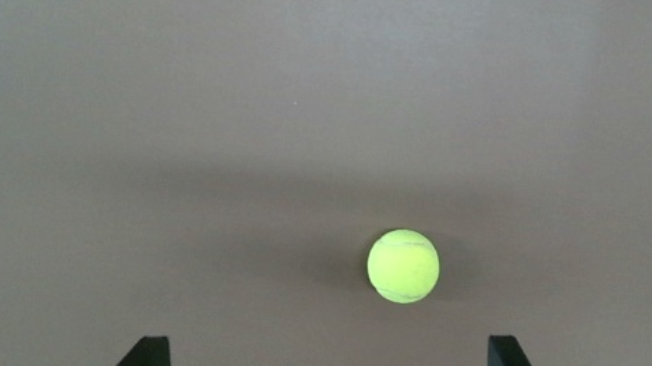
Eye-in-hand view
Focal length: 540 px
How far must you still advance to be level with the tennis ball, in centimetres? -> 30.3 centimetres
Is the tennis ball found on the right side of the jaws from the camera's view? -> yes
